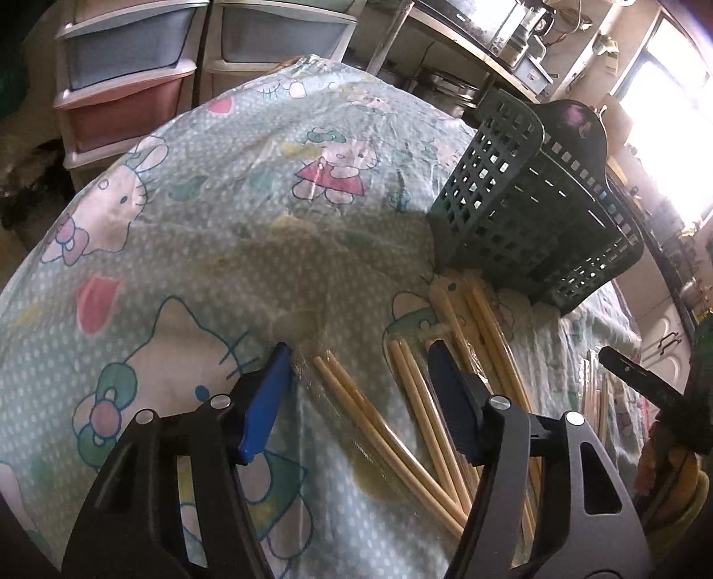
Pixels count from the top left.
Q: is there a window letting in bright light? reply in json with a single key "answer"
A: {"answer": "yes"}
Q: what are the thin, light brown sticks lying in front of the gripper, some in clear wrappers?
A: wooden chopsticks
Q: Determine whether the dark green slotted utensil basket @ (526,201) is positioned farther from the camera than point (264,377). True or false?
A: True
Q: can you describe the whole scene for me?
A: a gripper is reaching over a table covered with a pale blue-green, polka-dotted cloth printed with cartoon cats. light wooden chopsticks are lying on the cloth near a dark basket with holes in it. behind the table there are plastic drawers, kitchen things and a bright window, and another gripper shows at the right.
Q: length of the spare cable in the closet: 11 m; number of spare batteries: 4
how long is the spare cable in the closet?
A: 11 m
